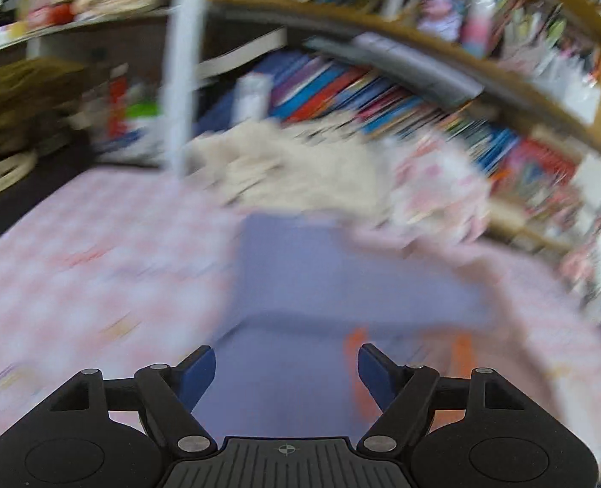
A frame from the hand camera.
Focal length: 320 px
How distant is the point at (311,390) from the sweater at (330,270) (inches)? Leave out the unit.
6.0
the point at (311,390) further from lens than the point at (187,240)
No.
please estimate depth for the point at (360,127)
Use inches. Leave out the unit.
21.0
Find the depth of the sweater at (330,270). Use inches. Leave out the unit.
13.9
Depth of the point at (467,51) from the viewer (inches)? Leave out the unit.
15.8
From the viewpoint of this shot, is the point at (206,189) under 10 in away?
No.
